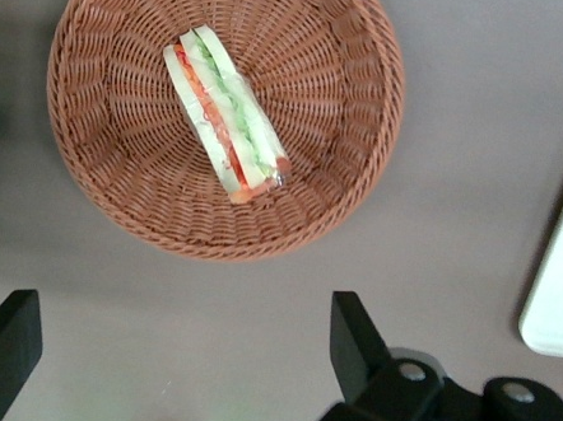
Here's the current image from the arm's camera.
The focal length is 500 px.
Input: In the wrist cam, what up/down offset separates the end effector's pointing axis from the basket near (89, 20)? Round it.
Output: 4 inches up
Input: Find the distance between the sandwich and the camera. Round it.
Output: around 15 inches
Input: From the wrist camera, does the sandwich show up left or right of the gripper?
Output: right
